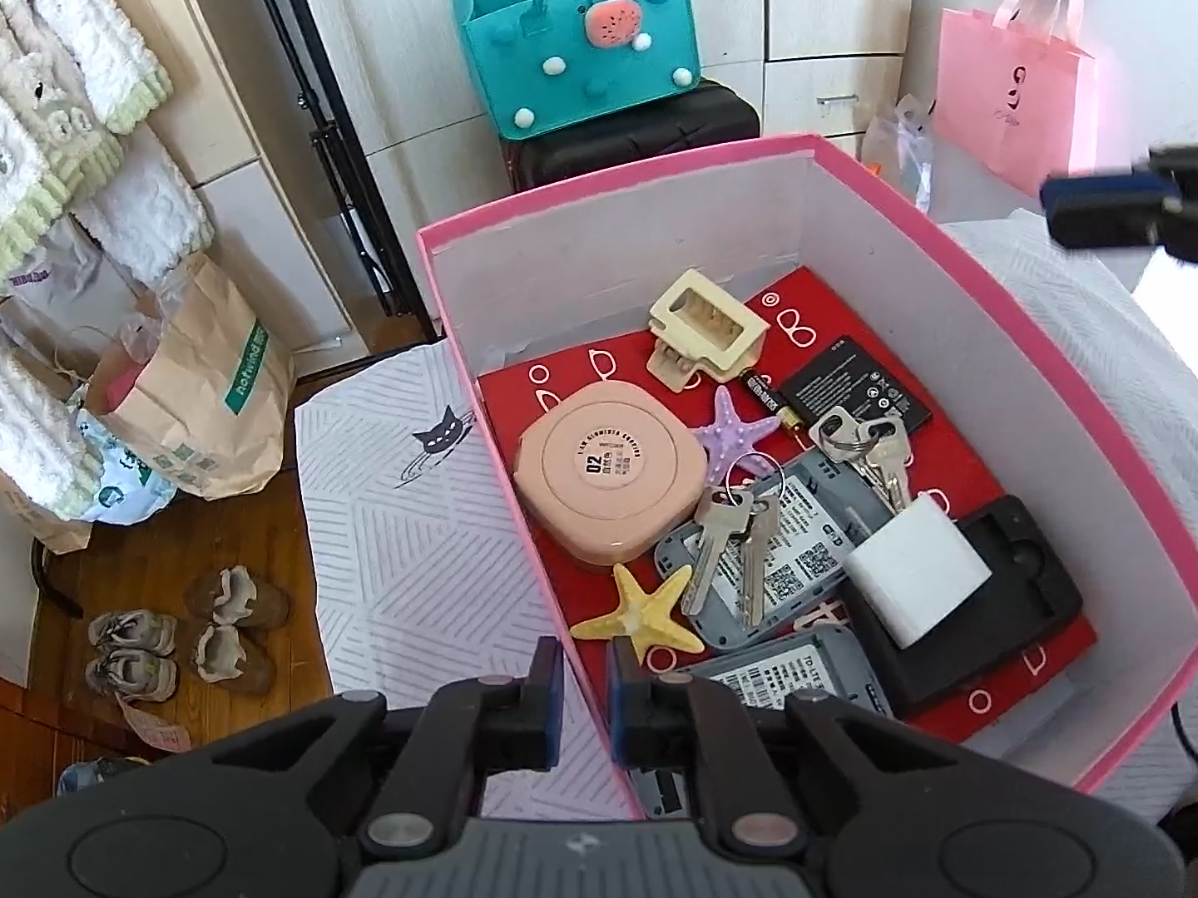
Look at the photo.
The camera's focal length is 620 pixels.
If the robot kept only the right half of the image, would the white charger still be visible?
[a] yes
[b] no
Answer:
a
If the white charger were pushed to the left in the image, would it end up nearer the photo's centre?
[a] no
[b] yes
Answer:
b
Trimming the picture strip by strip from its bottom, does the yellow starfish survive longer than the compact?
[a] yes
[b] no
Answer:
b
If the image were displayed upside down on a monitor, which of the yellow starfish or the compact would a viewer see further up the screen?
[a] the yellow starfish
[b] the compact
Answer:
a
